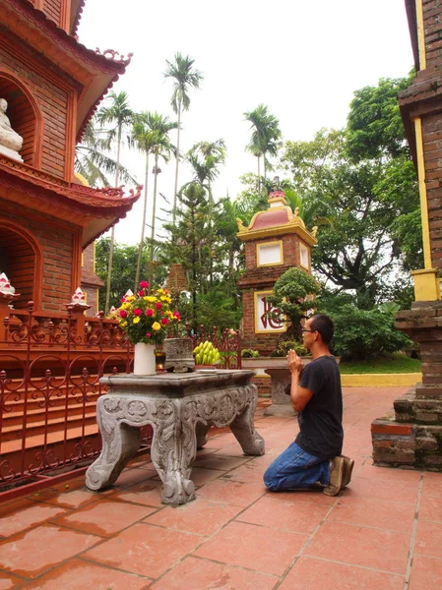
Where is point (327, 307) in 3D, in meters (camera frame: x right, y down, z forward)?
(4.30, 0.50, 16.66)

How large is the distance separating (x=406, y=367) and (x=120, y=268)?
1960 cm

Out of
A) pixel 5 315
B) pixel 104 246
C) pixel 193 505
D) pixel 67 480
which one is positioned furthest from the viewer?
pixel 104 246

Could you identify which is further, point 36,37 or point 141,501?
point 36,37

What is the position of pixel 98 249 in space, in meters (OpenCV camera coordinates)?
(-8.33, -3.12, 28.09)

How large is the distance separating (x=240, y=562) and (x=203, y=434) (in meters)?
2.31

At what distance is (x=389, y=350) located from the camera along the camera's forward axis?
14.7 m

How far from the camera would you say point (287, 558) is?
2.02m

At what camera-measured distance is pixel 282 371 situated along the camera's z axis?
292 inches

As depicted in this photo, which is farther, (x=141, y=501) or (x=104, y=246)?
(x=104, y=246)

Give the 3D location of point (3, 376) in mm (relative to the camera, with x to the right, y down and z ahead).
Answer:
(-1586, 592, 3000)

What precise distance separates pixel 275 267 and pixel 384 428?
7191mm

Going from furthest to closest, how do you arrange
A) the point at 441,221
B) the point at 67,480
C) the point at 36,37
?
the point at 36,37 > the point at 441,221 > the point at 67,480

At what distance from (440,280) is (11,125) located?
8.30m

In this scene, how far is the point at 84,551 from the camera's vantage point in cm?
213

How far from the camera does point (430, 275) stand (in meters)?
3.97

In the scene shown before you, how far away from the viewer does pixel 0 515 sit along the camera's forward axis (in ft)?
8.68

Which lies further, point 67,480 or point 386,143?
point 386,143

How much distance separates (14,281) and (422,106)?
6964 mm

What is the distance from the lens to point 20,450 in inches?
145

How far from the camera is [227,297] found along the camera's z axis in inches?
671

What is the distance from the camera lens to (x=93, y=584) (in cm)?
182

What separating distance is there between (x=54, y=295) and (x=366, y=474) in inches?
241
